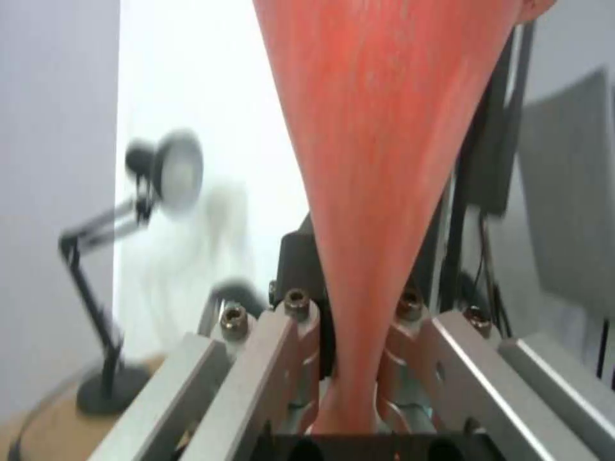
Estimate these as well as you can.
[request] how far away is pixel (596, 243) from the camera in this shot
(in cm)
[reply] Approx. 114.8 cm.
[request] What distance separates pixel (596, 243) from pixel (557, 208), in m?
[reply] Approx. 0.169 m.
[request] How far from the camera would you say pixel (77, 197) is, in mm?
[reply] Approx. 881 mm.
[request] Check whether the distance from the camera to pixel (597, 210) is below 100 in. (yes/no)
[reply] Yes.
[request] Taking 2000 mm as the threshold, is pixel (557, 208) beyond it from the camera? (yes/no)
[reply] No.
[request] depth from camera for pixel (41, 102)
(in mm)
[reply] Approx. 768 mm.
